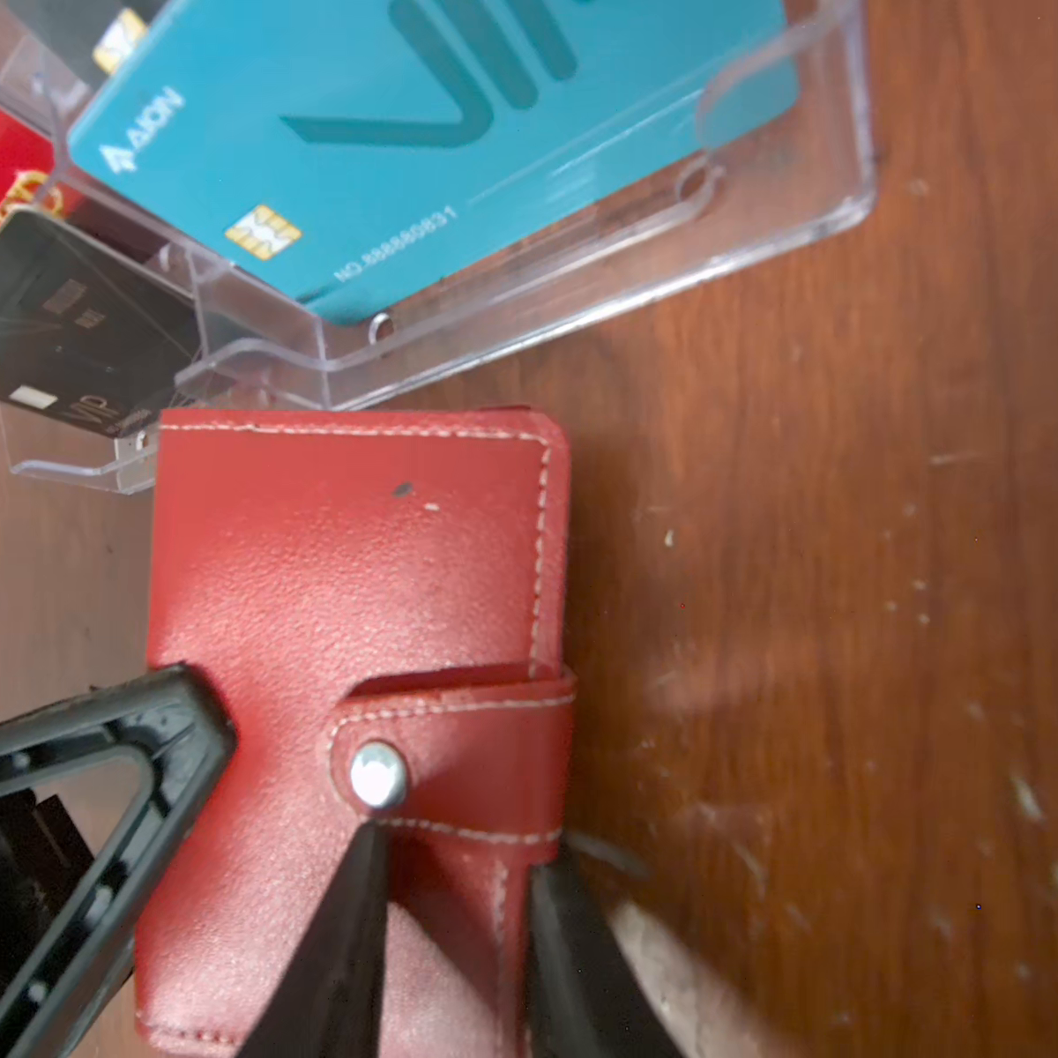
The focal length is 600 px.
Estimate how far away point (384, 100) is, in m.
0.08
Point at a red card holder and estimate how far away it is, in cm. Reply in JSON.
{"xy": [361, 541], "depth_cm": 9.0}
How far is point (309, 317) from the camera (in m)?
0.13
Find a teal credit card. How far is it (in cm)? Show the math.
Position in the image: (355, 141)
Edges: (75, 161), (675, 161)
Span in pixels = 675 − 75 = 600 px
Actual span ≈ 8.6 cm
Distance from the camera = focal length × actual span ÷ span in pixels = 600 × 8.6 ÷ 600 = 8.6 cm
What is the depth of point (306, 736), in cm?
9.3
